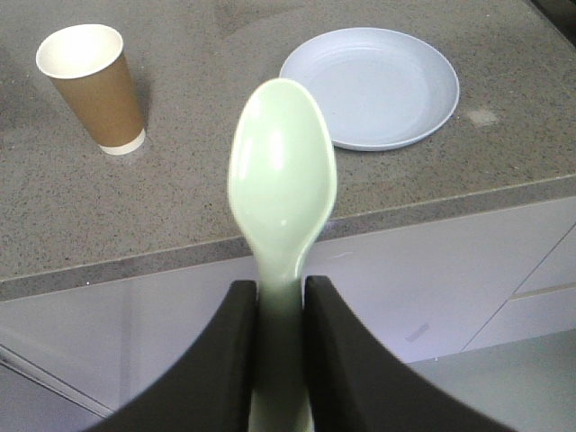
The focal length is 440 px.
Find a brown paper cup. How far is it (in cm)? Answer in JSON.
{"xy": [83, 58], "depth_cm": 49.4}
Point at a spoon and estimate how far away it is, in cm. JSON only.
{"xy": [283, 164], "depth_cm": 13.4}
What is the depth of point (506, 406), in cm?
109.0
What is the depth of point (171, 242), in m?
0.470
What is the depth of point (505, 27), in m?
0.655
